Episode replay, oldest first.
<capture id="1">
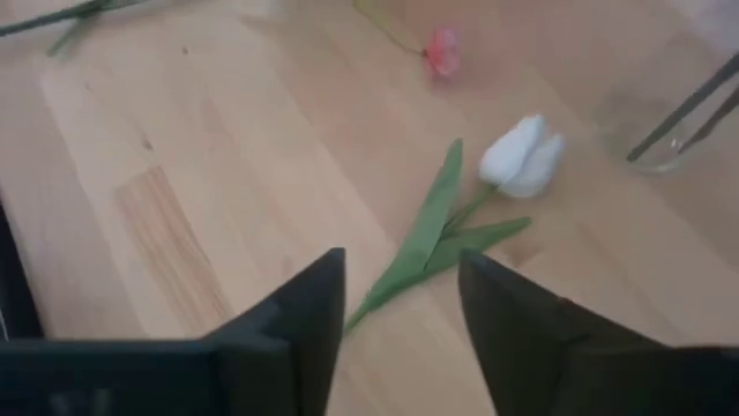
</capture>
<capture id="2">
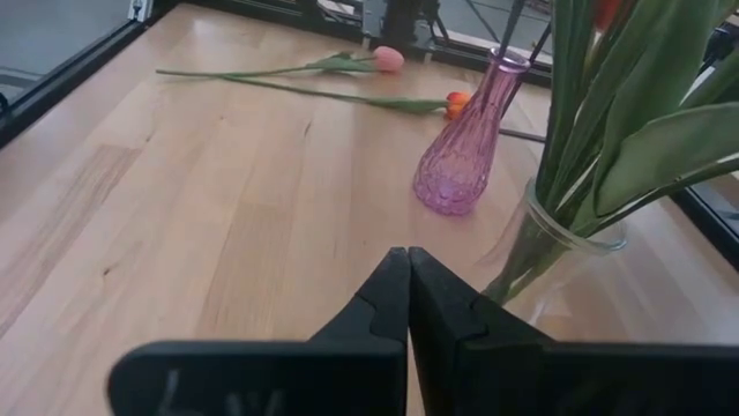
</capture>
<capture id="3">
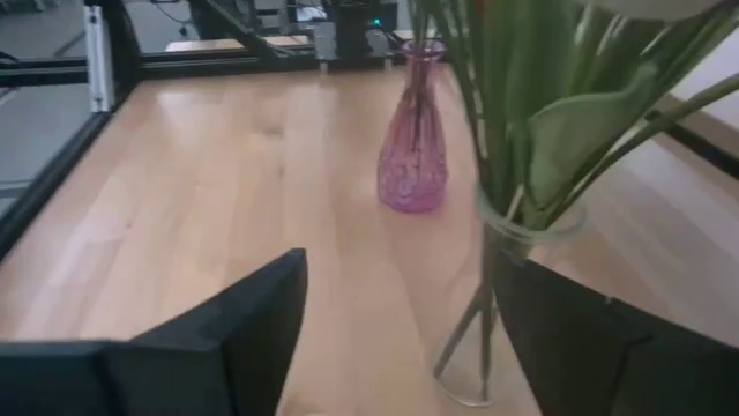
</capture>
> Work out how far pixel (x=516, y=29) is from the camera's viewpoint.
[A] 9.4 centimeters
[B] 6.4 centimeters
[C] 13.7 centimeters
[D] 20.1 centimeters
[A] 9.4 centimeters
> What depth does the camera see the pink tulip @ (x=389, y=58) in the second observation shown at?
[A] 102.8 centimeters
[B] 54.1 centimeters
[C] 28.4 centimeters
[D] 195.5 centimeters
[B] 54.1 centimeters
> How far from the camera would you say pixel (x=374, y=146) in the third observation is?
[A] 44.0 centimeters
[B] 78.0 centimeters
[A] 44.0 centimeters
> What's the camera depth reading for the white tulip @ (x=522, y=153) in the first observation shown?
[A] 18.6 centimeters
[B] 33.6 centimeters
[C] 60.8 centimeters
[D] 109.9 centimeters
[A] 18.6 centimeters
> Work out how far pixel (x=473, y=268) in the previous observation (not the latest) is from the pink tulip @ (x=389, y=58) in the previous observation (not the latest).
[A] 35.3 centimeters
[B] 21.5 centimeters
[A] 35.3 centimeters
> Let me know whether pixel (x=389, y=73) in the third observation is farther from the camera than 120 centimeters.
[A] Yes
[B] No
[B] No
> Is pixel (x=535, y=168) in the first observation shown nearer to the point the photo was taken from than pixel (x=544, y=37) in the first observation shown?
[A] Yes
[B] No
[A] Yes
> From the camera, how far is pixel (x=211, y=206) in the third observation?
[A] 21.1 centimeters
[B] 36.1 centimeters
[B] 36.1 centimeters
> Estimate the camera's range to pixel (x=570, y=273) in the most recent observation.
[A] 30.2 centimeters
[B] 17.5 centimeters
[A] 30.2 centimeters
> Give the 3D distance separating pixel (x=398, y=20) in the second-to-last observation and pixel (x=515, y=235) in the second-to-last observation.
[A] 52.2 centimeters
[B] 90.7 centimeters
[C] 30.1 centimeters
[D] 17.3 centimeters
[A] 52.2 centimeters
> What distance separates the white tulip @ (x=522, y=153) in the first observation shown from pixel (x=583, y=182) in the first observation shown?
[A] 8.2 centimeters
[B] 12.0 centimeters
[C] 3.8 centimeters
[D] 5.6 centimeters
[D] 5.6 centimeters
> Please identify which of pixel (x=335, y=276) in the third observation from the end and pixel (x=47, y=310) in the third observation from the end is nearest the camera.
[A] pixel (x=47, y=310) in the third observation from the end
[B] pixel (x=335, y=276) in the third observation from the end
[B] pixel (x=335, y=276) in the third observation from the end
